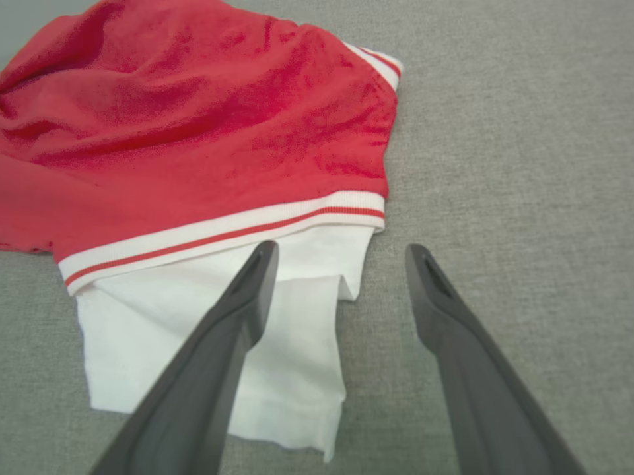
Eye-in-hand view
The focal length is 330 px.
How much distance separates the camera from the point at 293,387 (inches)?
Approx. 4.8 inches.

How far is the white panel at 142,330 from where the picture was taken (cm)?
Approx. 14.5 centimeters.

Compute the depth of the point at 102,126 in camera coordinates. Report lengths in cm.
Approx. 20.2 centimeters.

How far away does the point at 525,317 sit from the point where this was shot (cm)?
Approx. 11.4 centimeters.

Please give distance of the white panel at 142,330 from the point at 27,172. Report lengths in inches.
Approx. 4.9 inches.

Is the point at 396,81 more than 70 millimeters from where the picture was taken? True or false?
True.

